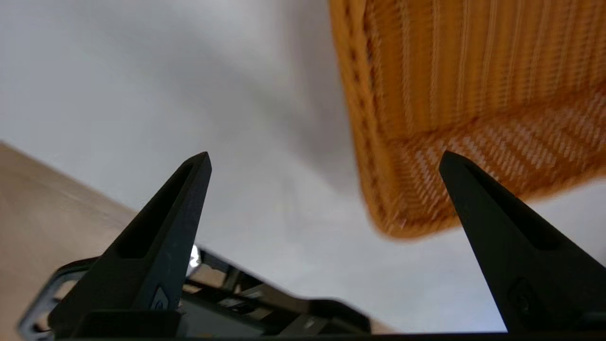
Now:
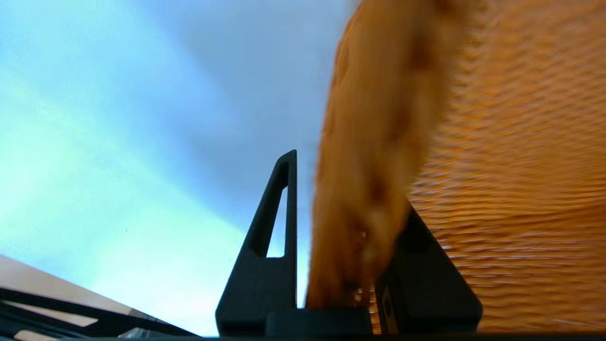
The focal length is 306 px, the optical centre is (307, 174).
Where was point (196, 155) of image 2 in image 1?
[289, 123]
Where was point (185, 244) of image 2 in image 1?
[277, 201]
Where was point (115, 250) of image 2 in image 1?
[226, 210]
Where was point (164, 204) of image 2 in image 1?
[265, 167]
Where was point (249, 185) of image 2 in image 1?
[326, 145]
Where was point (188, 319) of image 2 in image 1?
[275, 276]
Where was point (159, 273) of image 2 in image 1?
[256, 231]
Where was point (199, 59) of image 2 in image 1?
[295, 52]
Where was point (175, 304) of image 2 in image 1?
[266, 260]
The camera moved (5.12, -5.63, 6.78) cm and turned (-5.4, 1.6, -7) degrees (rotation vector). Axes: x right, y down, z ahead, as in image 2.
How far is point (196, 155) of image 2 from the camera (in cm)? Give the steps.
Same point in image 1: (289, 123)
Lens distortion: small
Corrected for the turn = (289, 123) rotated by (5.4, -1.6, 7) degrees = (288, 90)
Disparity in x = 288 - 196 = 92 px
Pixels from centre = 288 - 307 = -19 px
Depth = (focal length * move right - pixels from centre * move ahead) / disparity = (306 * 5.12 - (-19) * 6.78) / 92 = (1566.72 - (-128.82)) / 92 = 1695.54 / 92 = 18.4 cm
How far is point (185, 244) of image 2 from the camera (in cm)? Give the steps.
Same point in image 1: (277, 201)
Lens distortion: small
Corrected for the turn = (277, 201) rotated by (5.4, -1.6, 7) degrees = (267, 168)
Disparity in x = 267 - 185 = 82 px
Pixels from centre = 267 - 307 = -40 px
Depth = (focal length * move right - pixels from centre * move ahead) / disparity = (306 * 5.12 - (-40) * 6.78) / 82 = (1566.72 - (-271.2)) / 82 = 1837.92 / 82 = 22.4 cm
